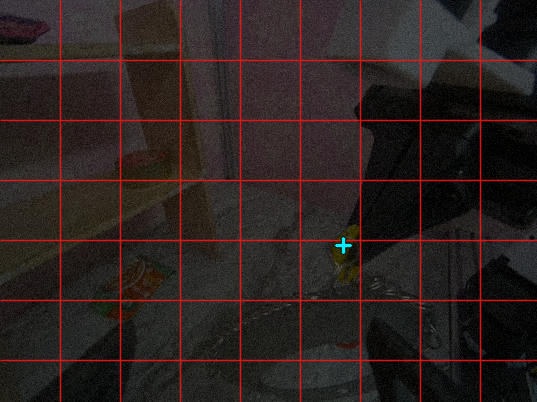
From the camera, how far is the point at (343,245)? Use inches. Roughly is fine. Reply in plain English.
The distance from the camera to the point at (343,245) is 6 inches.
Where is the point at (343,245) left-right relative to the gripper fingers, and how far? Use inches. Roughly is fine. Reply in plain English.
Lining my fingers up with the point at (343,245) takes a sideways move of 2 inches right.
